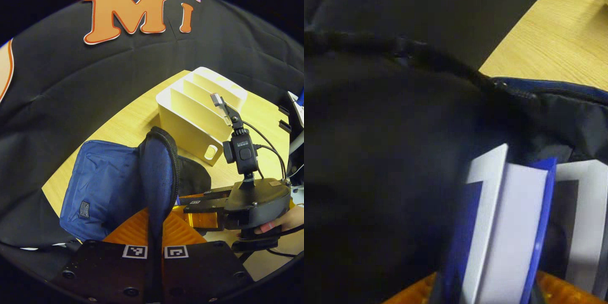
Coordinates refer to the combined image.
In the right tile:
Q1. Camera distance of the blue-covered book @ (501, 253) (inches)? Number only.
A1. 4

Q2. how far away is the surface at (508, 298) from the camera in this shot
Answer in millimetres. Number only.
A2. 101

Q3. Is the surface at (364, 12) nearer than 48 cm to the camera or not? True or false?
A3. true

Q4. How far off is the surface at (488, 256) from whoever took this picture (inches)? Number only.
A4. 4

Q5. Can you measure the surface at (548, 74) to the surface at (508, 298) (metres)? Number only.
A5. 0.31

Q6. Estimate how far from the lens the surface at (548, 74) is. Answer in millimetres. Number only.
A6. 322

